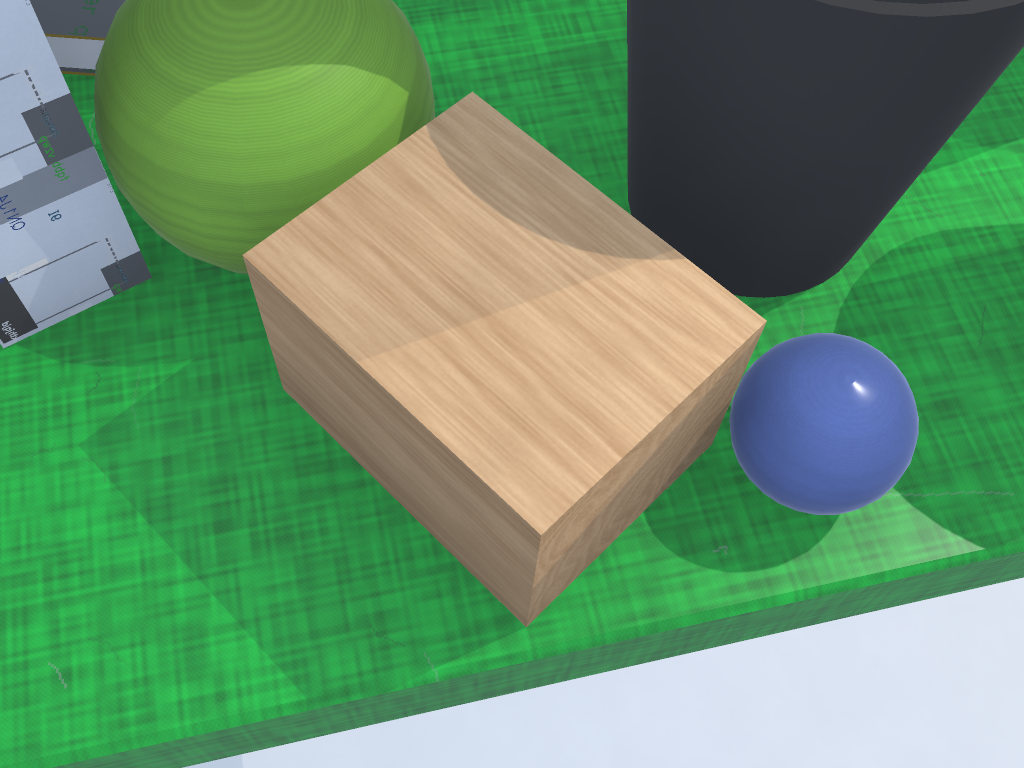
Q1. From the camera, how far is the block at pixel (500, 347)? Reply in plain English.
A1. From where the picture was taken, the block at pixel (500, 347) is about 20.6 cm away.

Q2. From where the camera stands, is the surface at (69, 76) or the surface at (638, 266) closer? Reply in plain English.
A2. Measured from the camera, the closer of the surface at (69, 76) and the surface at (638, 266) is the surface at (638, 266).

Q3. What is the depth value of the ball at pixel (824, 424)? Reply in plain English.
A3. Relative to the camera, the ball at pixel (824, 424) sits at a depth of 22.1 cm.

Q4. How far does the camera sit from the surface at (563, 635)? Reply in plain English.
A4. From the lens, the surface at (563, 635) is about 23.6 cm away.

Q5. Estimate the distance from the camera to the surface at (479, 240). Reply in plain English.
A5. The photo places the surface at (479, 240) at a depth of 21.8 cm.

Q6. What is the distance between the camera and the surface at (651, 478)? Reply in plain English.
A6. The estimated depth of the surface at (651, 478) from the camera is 23.0 cm.

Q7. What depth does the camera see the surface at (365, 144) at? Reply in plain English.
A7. From the lens, the surface at (365, 144) is about 23.2 cm away.

